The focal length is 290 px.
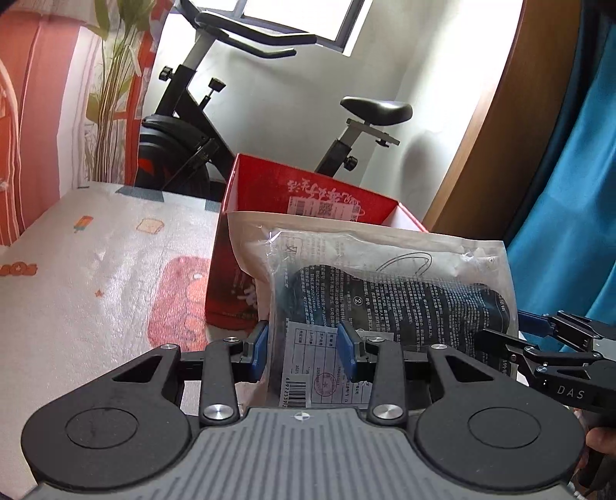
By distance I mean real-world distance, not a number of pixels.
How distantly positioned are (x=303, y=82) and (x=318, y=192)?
0.811 meters

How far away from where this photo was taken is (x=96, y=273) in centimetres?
29.1

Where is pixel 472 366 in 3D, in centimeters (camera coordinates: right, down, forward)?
(5.3, 3.4, 7.5)

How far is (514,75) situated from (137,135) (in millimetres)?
1075

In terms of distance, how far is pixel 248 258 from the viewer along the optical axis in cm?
16.9

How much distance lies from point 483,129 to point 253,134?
0.876 meters

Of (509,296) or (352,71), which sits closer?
(509,296)

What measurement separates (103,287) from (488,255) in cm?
41.5

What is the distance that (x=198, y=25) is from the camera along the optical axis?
57.9cm

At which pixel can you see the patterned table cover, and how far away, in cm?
(96, 277), 28.6 cm

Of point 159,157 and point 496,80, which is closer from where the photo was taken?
point 496,80

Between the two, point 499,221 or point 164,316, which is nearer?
point 164,316

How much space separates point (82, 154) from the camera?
0.415 metres

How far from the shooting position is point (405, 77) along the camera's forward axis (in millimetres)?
1036

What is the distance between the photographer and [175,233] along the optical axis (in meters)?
0.423

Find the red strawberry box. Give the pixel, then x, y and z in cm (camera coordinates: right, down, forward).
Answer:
(308,192), at (0.8, -11.3, 48.2)

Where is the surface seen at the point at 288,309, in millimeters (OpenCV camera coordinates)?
(-8, 26, 146)

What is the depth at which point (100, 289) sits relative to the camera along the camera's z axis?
27.6cm

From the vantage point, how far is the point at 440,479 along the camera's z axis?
0.119 feet
